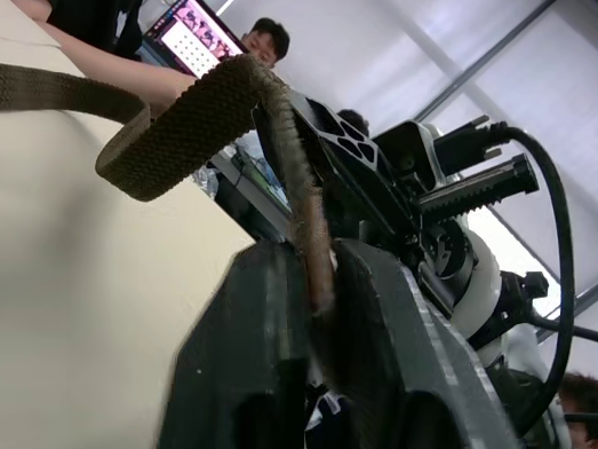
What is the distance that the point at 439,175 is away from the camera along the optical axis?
184 millimetres

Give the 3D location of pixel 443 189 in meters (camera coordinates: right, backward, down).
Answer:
(0.054, -0.173, -0.013)

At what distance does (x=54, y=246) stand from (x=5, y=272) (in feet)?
0.124

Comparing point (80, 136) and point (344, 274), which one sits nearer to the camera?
point (344, 274)

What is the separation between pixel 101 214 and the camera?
288 mm

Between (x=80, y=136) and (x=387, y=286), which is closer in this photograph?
(x=387, y=286)

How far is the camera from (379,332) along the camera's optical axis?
63mm

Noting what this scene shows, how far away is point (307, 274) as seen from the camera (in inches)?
3.03

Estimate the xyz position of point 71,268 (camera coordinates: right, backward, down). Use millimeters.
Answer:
(-117, -228, 23)

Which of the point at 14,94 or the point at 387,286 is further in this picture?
the point at 14,94

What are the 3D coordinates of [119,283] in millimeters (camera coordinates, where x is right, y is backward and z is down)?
(-102, -253, 33)

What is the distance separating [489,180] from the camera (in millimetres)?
165

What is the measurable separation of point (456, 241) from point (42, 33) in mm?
455

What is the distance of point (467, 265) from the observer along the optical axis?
0.191m

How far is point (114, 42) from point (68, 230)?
0.747m

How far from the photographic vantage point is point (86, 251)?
9.78 inches

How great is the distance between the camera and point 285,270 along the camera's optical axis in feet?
0.233

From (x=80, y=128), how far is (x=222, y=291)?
0.335 metres

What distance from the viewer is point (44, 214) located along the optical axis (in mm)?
240

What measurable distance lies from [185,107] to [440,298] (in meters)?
0.120
